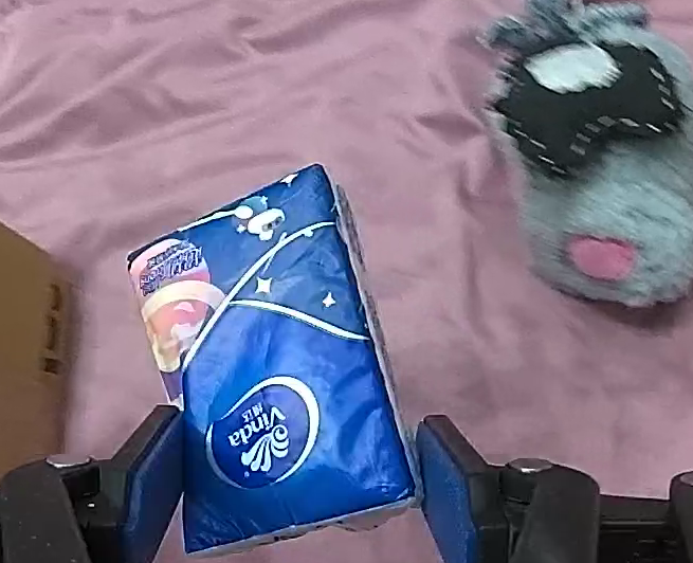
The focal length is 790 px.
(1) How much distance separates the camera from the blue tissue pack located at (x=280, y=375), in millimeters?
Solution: 134 millimeters
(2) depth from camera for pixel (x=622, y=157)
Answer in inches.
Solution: 8.8 inches
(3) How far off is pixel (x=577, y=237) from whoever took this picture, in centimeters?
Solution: 22.9 centimeters
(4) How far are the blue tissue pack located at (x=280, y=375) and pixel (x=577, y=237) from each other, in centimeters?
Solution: 12.7 centimeters
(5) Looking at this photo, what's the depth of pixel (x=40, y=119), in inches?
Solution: 18.0 inches
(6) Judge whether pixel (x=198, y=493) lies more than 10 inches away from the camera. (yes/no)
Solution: no
